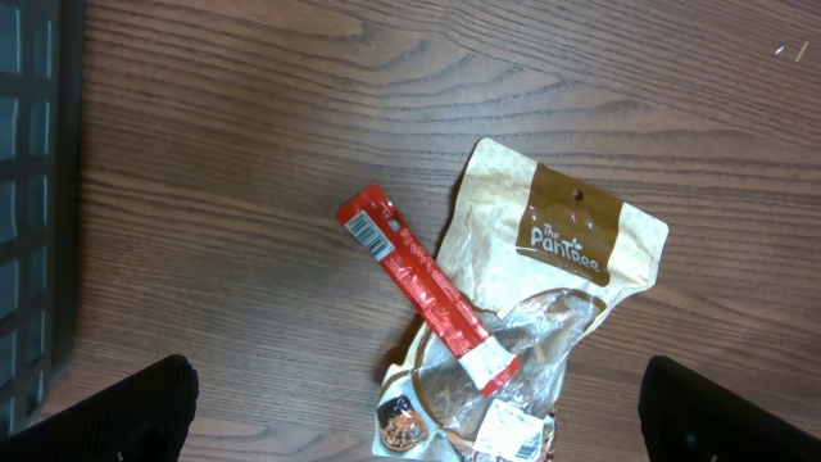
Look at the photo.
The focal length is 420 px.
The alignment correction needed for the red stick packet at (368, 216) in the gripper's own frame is 0.027m to the left and 0.035m down.
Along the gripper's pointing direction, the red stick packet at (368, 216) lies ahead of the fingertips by 0.171m.
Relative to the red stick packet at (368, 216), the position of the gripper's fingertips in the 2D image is lower.
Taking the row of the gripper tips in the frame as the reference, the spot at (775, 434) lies below it.
